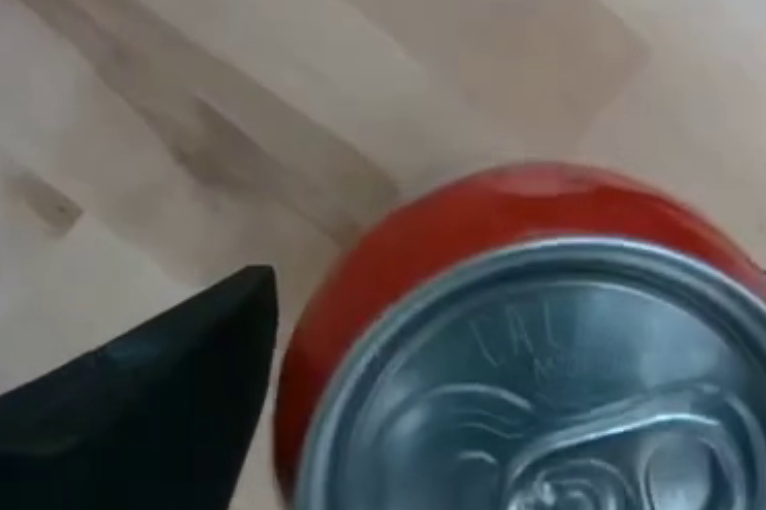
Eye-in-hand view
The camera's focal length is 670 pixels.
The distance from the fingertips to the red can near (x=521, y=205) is 4 centimetres.
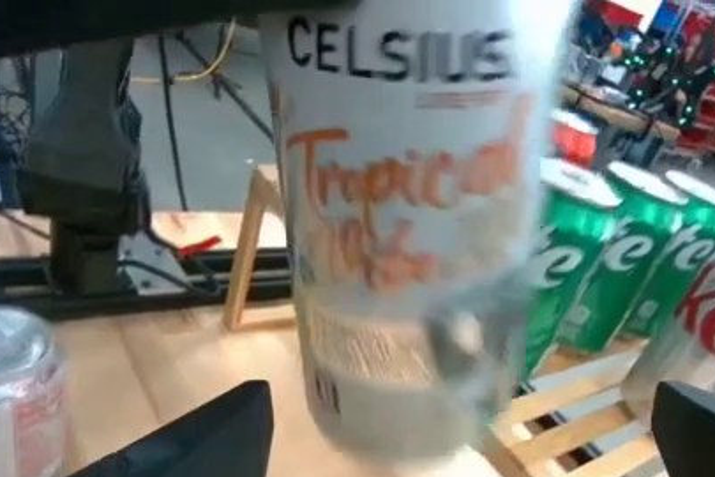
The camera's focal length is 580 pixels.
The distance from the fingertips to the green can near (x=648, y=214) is 28 centimetres.
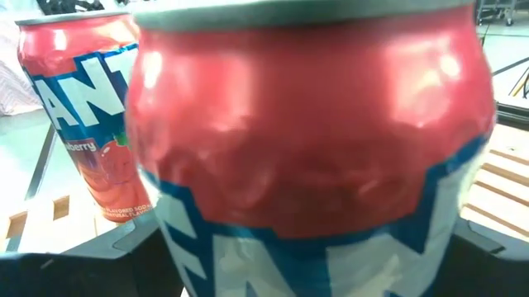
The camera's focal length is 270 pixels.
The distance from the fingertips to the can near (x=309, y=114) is 7 centimetres.
